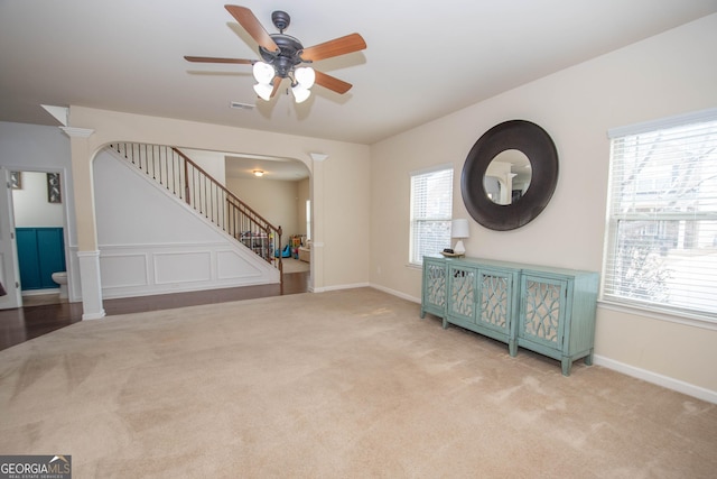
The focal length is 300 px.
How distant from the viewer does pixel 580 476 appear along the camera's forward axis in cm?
156

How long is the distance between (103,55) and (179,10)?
1.18 m

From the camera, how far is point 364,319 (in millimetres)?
4035

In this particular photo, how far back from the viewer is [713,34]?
2121 millimetres

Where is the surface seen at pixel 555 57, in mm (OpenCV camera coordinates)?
(1773, -1637, 2701)

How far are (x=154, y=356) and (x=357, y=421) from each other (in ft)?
7.26

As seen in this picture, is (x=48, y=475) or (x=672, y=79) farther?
(x=672, y=79)

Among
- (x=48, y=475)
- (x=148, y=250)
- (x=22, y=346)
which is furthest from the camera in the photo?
(x=148, y=250)

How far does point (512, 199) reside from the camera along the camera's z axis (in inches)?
132

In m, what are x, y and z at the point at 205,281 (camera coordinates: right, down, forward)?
(-3.03, 0.82, 5.93)

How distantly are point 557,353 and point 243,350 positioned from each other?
2.94 m

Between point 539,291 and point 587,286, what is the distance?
369 mm

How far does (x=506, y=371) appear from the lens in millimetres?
2631

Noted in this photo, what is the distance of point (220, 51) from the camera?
2652 mm

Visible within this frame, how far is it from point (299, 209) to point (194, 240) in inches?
213

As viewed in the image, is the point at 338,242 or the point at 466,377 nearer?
the point at 466,377

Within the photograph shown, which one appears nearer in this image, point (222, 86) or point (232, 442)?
point (232, 442)

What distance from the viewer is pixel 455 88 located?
10.9 feet

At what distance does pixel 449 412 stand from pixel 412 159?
148 inches

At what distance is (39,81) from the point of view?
3164 mm

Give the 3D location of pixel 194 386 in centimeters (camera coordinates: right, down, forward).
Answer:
(-132, 118, 240)

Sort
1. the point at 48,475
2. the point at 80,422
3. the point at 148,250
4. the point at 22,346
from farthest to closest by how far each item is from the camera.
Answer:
the point at 148,250 > the point at 22,346 > the point at 80,422 > the point at 48,475

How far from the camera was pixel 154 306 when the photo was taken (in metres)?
4.64
